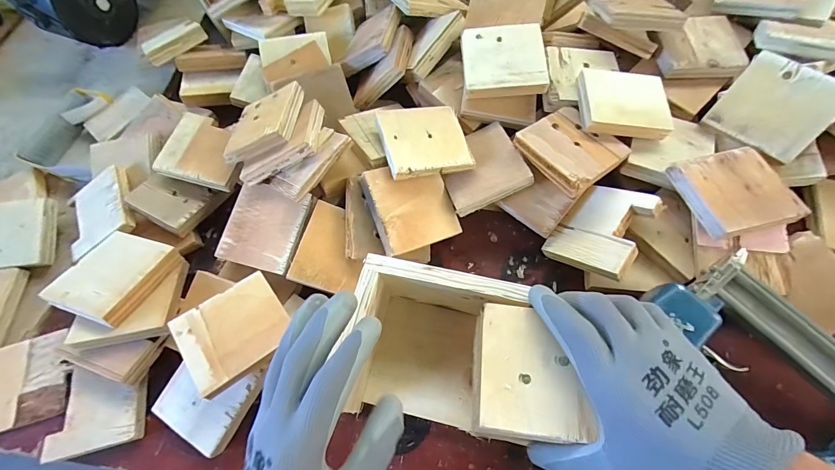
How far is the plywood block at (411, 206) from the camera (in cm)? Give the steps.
Edge pixels: (386, 167), (416, 250)
Real size ≈ 9.4 cm
Apparent size = √((416 - 386)² + (250 - 167)²) = 88 px
Focal length ≈ 360 px
Distance from the camera = focal length × real size / apparent size = 360 × 9.4 / 88 = 38.5 cm
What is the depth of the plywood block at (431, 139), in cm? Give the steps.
Edge pixels: (381, 143), (466, 143)
Real size ≈ 9.2 cm
Apparent size = 466 - 381 = 85 px
Distance from the camera = focal length × real size / apparent size = 360 × 9.2 / 85 = 39.0 cm
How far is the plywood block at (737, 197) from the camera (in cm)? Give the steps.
Edge pixels: (665, 170), (809, 213)
Real size ≈ 14.7 cm
Apparent size = √((809 - 665)² + (213 - 170)²) = 150 px
Distance from the camera = focal length × real size / apparent size = 360 × 14.7 / 150 = 35.3 cm
